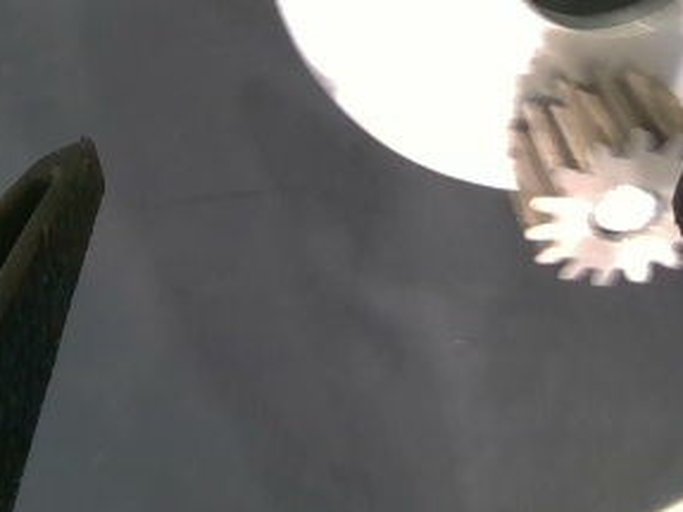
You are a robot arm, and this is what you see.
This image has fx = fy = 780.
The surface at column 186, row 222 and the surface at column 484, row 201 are 7.7 centimeters apart.
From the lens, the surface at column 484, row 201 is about 20.1 centimeters away.
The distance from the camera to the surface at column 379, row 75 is 16.7 centimeters.
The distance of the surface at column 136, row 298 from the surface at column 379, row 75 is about 9.8 centimeters.
